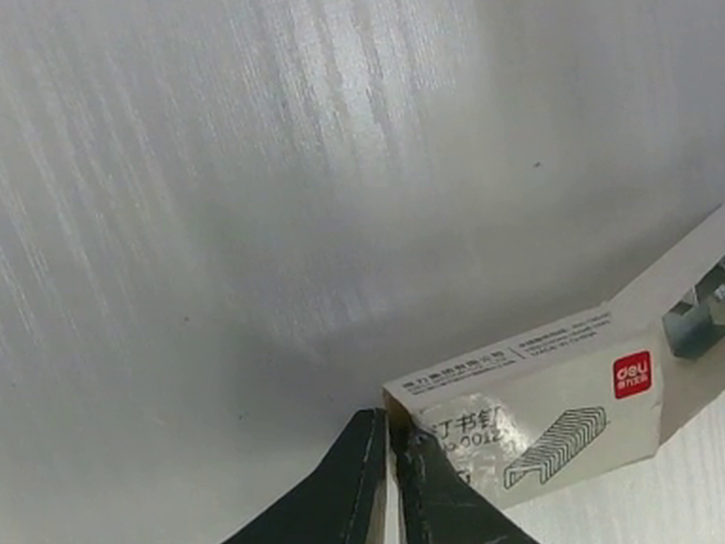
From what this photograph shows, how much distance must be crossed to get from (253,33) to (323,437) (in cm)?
7.5

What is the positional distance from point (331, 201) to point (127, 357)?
0.046m

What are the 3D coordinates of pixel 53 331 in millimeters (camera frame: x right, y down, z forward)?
(-52, 10, 124)

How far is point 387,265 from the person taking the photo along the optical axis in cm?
14.2

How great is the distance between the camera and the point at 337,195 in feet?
0.447

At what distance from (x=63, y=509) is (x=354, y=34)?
99 mm

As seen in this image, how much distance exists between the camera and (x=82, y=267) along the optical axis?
4.87 inches

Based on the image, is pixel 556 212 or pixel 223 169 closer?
pixel 223 169

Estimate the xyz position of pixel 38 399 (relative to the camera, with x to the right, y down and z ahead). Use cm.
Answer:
(-5.5, 2.2, 12.5)

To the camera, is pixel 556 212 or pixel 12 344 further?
pixel 556 212

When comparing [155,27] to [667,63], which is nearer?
[155,27]

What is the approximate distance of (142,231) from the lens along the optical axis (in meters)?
0.126

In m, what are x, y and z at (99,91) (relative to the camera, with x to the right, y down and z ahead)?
(-0.041, -0.028, 0.119)

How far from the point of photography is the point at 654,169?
0.159 meters

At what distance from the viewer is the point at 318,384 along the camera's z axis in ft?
0.467

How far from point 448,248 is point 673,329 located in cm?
4.9

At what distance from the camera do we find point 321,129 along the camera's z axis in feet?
0.436

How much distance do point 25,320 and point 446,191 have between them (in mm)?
78

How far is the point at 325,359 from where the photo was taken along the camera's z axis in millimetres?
142

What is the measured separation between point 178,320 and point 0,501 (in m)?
0.044

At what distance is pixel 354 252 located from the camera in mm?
139
